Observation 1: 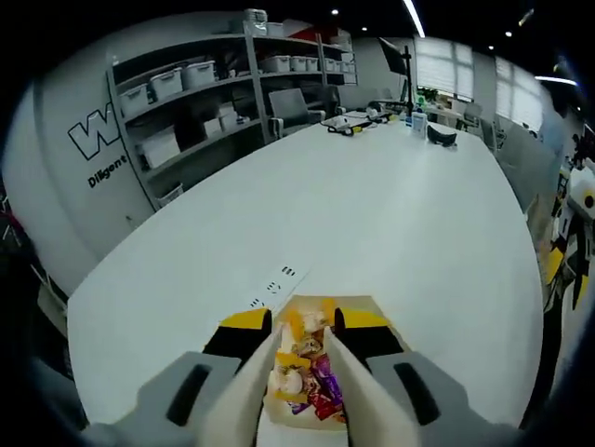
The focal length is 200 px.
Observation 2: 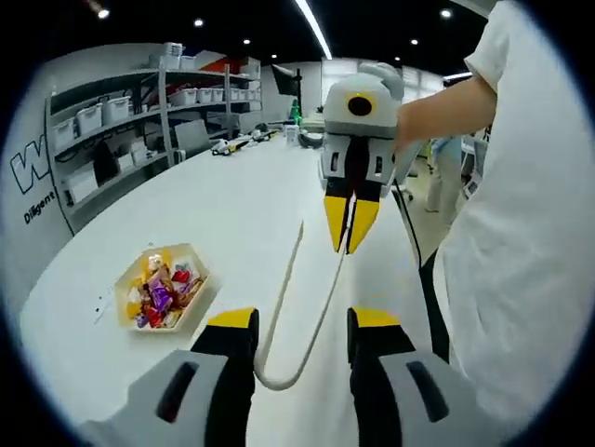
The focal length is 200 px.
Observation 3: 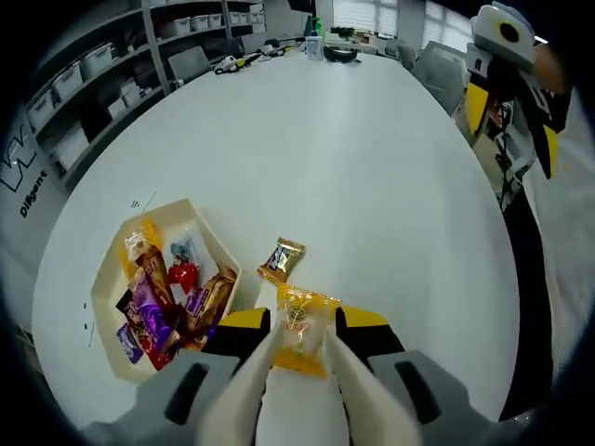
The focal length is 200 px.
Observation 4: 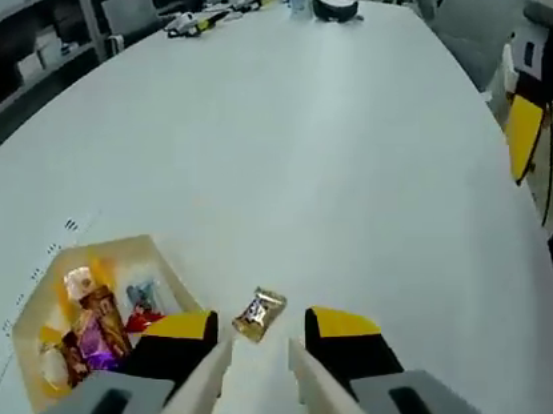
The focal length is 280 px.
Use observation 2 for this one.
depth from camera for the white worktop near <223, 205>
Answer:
0.544 m or so.
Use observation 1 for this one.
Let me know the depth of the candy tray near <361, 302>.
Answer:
Depth: 0.259 m.
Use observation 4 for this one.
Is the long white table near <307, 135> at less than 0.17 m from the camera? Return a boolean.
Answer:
False
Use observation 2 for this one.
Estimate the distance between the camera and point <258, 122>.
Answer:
Maybe 3.058 m.
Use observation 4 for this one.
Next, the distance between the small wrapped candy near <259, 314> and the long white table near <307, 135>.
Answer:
Roughly 0.254 m.
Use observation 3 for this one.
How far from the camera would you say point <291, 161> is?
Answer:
I'd say 0.262 m.
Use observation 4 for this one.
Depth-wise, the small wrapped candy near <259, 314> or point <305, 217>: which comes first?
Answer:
It's the small wrapped candy near <259, 314>.
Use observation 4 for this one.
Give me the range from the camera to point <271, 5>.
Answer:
That's 1.157 m.
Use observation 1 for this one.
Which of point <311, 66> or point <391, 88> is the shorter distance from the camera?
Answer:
Point <311, 66> sits closer.
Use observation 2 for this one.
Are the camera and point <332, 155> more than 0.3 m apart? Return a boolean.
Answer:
False
